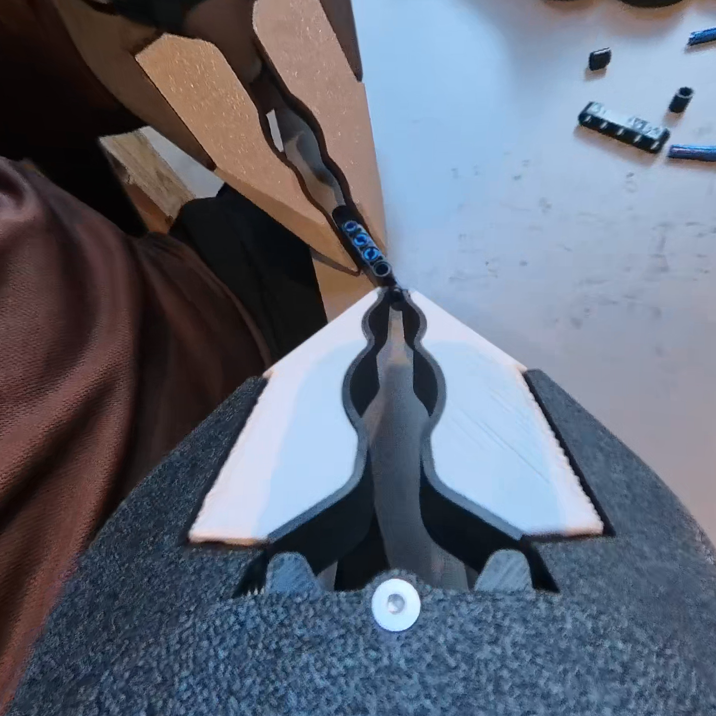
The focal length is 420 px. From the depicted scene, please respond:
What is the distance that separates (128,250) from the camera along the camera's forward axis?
0.223 m

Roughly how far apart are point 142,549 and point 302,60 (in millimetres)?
154

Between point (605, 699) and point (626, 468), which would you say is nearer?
point (605, 699)

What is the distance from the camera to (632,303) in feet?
0.494

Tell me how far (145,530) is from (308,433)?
29 millimetres

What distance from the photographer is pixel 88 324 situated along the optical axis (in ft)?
0.587

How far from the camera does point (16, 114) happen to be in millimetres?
274

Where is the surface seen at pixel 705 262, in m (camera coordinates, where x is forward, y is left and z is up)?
(0.148, -0.137, 0.038)

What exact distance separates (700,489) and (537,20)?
0.803 feet

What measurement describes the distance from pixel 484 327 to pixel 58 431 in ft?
0.506

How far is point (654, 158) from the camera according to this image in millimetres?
168

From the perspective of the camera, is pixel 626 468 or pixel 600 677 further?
pixel 626 468

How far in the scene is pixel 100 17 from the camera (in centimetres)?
13.9

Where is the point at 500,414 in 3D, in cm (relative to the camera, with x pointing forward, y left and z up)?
(8.4, -3.0, -1.1)

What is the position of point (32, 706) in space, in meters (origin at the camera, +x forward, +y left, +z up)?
(0.052, 0.035, -0.038)

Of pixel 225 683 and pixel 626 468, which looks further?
pixel 626 468

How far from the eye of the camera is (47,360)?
0.162m

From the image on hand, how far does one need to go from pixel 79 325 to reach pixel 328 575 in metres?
0.133

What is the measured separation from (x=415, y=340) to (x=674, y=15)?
237 mm

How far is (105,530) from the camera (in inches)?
2.75

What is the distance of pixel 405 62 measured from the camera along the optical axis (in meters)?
0.223
